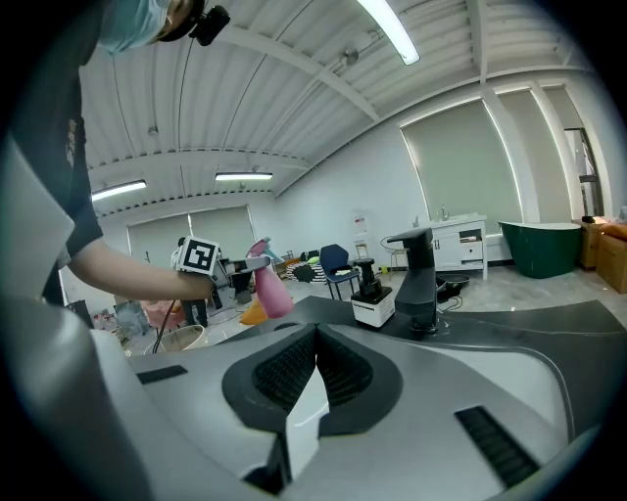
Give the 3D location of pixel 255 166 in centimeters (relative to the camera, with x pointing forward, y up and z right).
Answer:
(298.7, 194.8, -139.3)

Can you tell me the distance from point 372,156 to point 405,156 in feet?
2.037

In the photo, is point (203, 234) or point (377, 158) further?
point (203, 234)

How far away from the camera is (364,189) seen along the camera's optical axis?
274.9 centimetres

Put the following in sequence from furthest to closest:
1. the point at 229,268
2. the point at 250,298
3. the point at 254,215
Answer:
the point at 254,215
the point at 250,298
the point at 229,268

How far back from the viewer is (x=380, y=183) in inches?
98.17

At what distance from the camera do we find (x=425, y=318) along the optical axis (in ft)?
0.713

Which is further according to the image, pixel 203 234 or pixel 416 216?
pixel 203 234

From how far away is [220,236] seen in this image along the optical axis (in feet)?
12.495

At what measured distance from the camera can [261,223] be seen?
455.0 cm

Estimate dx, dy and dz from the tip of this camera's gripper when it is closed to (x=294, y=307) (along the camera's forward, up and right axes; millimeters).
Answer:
(414, -155, -72)

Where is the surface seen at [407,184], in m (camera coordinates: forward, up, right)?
(2.178, 1.153, 1.566)

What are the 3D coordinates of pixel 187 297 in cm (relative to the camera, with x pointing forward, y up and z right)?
(23.0, -9.2, -25.3)

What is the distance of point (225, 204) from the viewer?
12.589ft

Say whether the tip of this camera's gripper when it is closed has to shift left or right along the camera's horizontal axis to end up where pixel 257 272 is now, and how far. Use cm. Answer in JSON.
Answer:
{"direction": "left", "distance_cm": 14.4}

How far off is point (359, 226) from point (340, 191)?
988mm

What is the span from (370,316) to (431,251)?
0.171 m

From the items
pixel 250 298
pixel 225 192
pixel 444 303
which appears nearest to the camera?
pixel 444 303

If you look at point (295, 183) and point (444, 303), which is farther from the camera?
point (295, 183)

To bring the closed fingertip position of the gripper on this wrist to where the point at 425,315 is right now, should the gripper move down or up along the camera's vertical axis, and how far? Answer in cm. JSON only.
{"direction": "down", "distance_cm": 6.1}

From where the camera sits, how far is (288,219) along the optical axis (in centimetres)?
471.1

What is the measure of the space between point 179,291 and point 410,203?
9.483 feet

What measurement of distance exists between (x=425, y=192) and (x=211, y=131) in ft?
11.543

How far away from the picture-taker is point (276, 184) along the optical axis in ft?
14.416

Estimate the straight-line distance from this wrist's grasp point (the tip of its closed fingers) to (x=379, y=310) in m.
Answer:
0.220

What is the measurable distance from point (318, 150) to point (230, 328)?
3993 millimetres

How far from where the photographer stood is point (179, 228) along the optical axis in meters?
3.092
